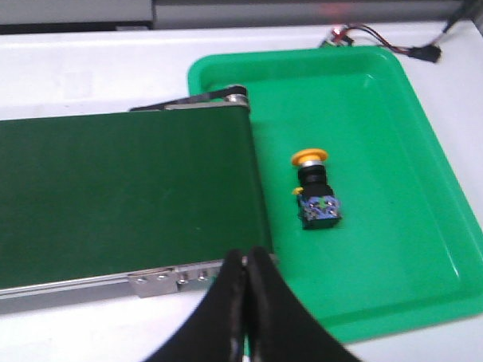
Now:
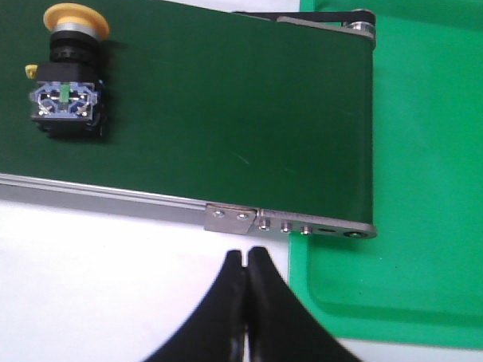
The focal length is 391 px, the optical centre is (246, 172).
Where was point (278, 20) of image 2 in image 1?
[165, 108]
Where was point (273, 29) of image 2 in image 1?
[161, 116]
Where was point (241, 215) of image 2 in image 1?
[161, 276]
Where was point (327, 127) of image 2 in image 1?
[221, 184]
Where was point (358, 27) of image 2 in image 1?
[233, 99]
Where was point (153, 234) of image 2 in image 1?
[94, 315]
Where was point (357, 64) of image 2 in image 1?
[236, 129]
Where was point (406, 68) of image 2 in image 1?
[289, 118]
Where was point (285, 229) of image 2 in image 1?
[202, 277]
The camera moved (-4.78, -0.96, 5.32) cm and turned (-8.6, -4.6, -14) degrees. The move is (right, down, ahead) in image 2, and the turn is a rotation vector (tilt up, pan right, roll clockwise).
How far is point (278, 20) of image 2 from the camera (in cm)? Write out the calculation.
Match in image 1: (165, 108)
Lens distortion: small
With the camera's turn undone = (165, 108) rotated by (8.6, 4.6, 14) degrees = (220, 33)
Disparity in x = 220 - 278 = -58 px
Pixels from centre = 220 - 246 = -26 px
Depth = (focal length · move right - pixels from centre · move ahead) / disparity = (391 · (-4.78) - (-26) · 5.32) / (-58) = (-1868.98 - (-138.32)) / (-58) = -1730.66 / (-58) = 29.8 cm
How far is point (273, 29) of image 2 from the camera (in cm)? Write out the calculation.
Match in image 1: (161, 116)
Lens distortion: small
With the camera's turn undone = (161, 116) rotated by (8.6, 4.6, 14) degrees = (214, 40)
Disparity in x = 214 - 273 = -59 px
Pixels from centre = 214 - 246 = -32 px
Depth = (focal length · move right - pixels from centre · move ahead) / disparity = (391 · (-4.78) - (-32) · 5.32) / (-59) = (-1868.98 - (-170.24)) / (-59) = -1698.74 / (-59) = 28.8 cm
